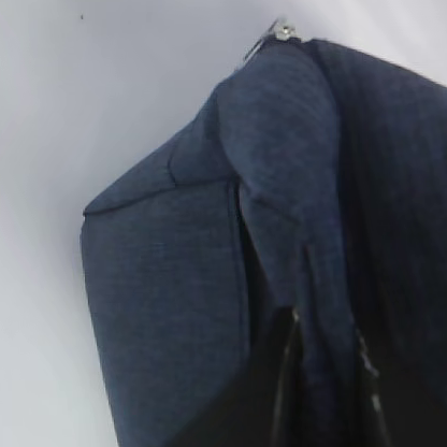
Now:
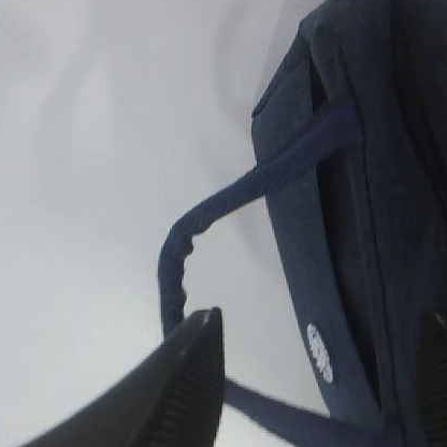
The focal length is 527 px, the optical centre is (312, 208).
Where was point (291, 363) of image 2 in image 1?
out of view
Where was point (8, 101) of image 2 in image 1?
out of view
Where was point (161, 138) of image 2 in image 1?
out of view
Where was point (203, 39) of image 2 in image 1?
out of view
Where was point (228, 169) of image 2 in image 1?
out of view
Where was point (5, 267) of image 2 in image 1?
out of view
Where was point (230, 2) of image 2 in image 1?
out of view
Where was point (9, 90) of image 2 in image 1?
out of view
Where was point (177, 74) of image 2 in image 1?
out of view
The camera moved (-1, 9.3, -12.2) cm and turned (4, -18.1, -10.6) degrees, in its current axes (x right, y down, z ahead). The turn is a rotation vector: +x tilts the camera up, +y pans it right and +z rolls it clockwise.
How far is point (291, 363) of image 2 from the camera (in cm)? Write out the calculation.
Same point in image 1: out of view, so can't triangulate
Estimated depth ≈ 36.9 cm
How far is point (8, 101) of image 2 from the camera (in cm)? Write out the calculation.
Same point in image 1: out of view, so can't triangulate
Estimated depth ≈ 35.9 cm
